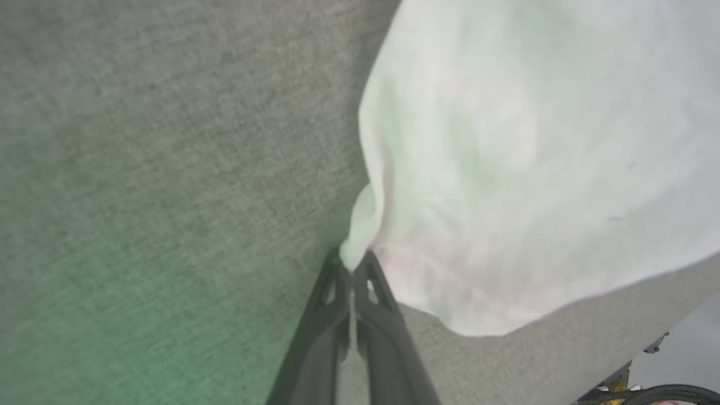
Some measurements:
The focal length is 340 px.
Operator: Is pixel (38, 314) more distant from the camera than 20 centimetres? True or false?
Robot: false
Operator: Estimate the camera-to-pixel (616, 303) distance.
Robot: about 16.0 centimetres
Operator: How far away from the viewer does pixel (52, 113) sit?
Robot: about 7.6 centimetres
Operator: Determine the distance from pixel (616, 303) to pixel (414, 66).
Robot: about 15.3 centimetres
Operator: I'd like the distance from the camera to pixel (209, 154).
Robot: about 8.7 centimetres
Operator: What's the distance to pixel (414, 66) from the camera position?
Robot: about 9.1 centimetres
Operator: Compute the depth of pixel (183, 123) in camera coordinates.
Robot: about 8.4 centimetres
